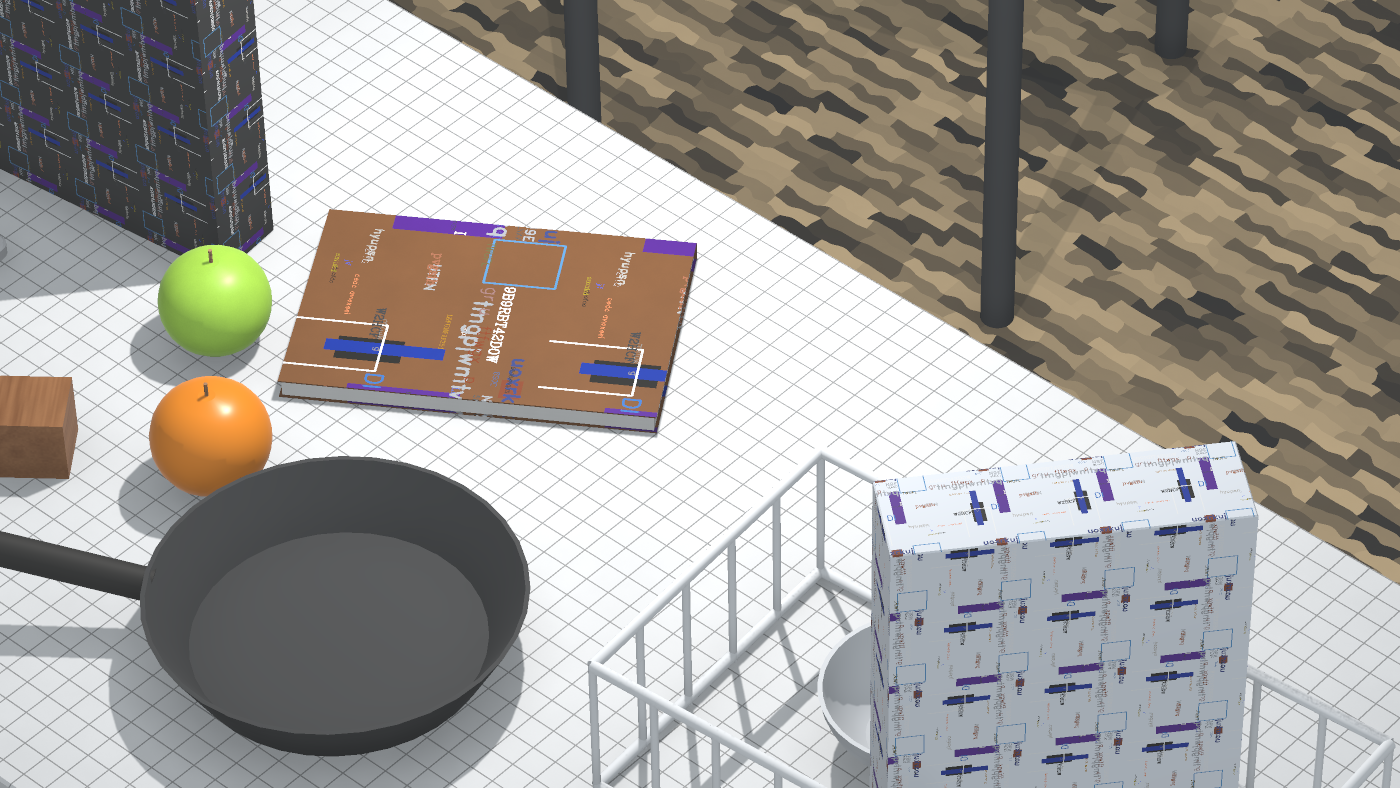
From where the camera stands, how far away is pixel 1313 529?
455.3 cm

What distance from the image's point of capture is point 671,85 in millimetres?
4960

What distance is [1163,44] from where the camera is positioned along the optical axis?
4.968 m

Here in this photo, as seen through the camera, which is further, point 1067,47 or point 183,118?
point 1067,47

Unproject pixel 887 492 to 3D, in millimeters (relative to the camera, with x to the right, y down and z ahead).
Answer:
(105, 55, 3188)

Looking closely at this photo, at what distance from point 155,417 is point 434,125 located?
38.4 centimetres

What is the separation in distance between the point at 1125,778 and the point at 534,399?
1.820 feet

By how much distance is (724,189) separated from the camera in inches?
191.35

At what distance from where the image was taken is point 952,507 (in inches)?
125.14

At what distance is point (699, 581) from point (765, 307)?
0.840 feet

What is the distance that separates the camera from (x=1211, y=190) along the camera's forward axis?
4.851 meters

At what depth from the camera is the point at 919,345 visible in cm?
372.5

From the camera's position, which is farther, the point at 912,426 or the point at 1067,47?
the point at 1067,47

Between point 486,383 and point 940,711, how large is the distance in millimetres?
552

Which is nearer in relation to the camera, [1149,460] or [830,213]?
[1149,460]

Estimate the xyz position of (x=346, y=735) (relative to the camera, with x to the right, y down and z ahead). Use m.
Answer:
(-0.212, 0.205, 3.424)

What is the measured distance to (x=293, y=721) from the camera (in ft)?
11.427
